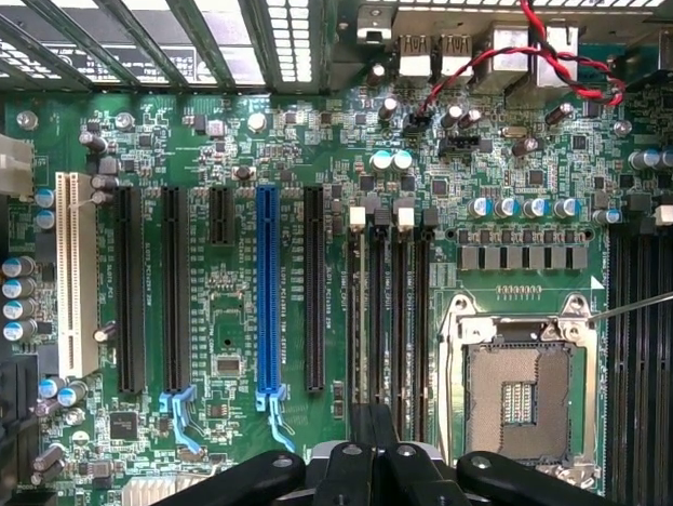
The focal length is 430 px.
pixel column 161, row 216 camera distance: 18.8 cm
lens-to-pixel column 43, row 295 distance: 19.0 cm
pixel column 91, row 135 depth (from camera): 18.0 cm
pixel column 471, row 399 z distance from camera: 19.9 cm
direct distance pixel column 161, row 216–pixel column 471, row 399: 16.5 cm
pixel column 273, row 109 observed depth: 19.4 cm
viewer distance to pixel column 660, row 45: 17.6 cm
pixel column 478, row 221 distance from viewpoint: 19.9 cm
